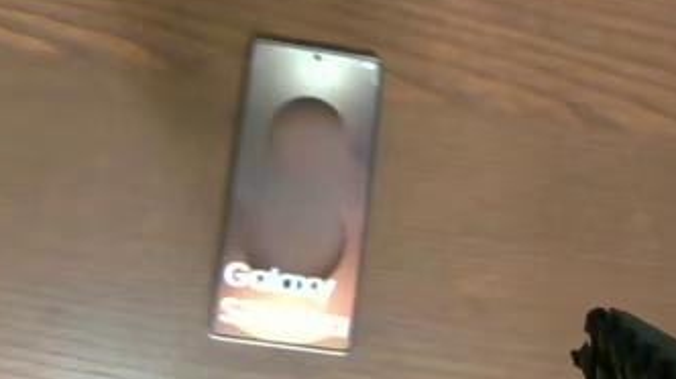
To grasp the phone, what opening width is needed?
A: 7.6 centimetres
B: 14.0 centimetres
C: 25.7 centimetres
A: 7.6 centimetres

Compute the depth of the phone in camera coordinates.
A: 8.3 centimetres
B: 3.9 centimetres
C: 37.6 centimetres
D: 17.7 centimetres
C: 37.6 centimetres

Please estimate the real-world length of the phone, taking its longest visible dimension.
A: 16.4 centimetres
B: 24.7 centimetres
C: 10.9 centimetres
A: 16.4 centimetres

